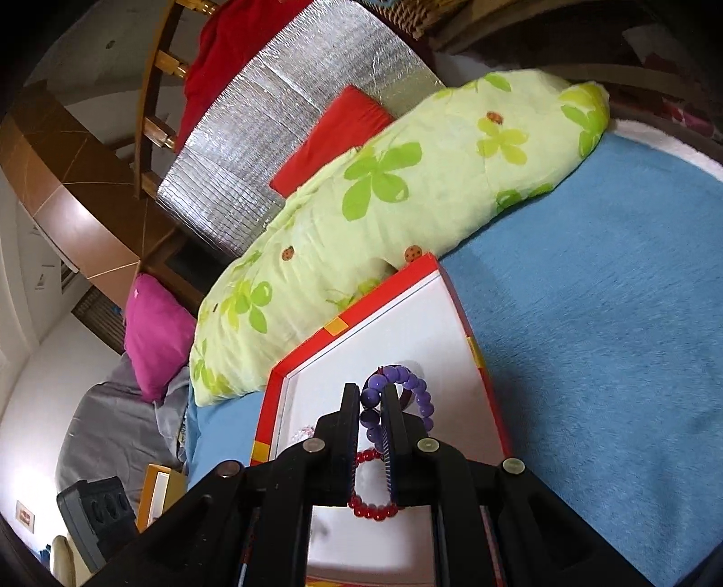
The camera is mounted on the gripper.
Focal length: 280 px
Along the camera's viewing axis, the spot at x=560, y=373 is 5.5in out.
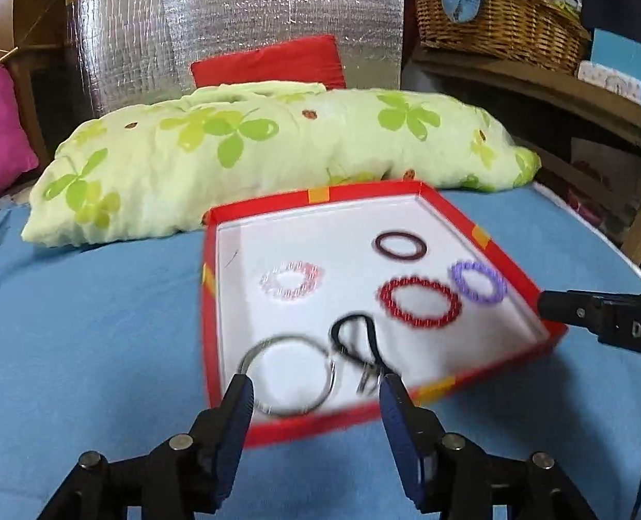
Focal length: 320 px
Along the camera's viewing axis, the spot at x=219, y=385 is 7.2in out.
